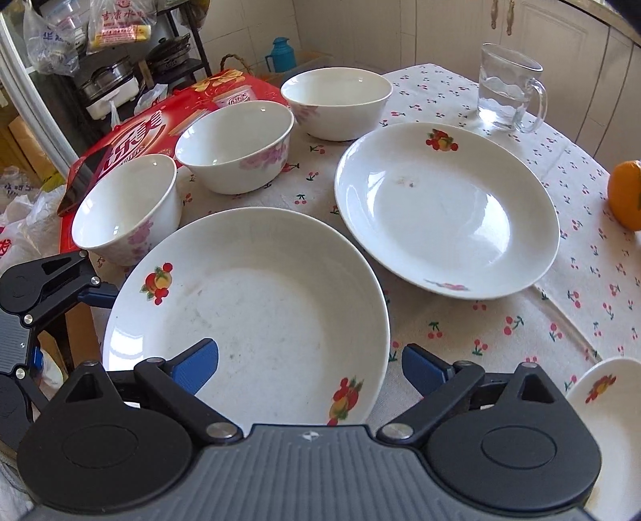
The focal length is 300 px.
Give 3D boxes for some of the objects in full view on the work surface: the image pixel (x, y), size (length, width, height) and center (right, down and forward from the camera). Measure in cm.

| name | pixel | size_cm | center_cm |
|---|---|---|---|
| white plate | [448, 210] | [17.6, 17.3, 3.0] | [10.5, -4.7, 21.6] |

